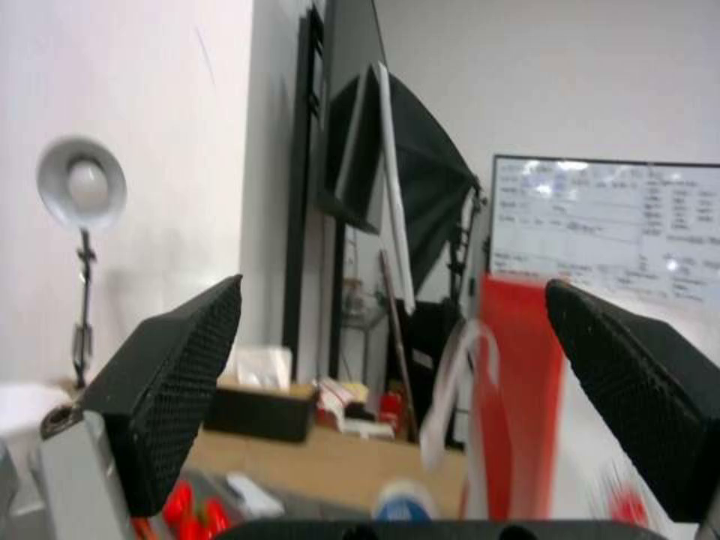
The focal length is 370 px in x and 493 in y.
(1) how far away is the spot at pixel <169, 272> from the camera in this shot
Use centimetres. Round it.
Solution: 91 centimetres
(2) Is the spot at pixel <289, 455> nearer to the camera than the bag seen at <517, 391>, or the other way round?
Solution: the bag seen at <517, 391>
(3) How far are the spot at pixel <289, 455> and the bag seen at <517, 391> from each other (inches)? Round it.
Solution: 23 inches
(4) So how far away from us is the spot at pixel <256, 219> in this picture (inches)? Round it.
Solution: 37 inches
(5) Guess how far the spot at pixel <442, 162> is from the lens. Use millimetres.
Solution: 1366 millimetres
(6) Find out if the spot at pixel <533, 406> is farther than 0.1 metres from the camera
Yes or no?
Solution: yes
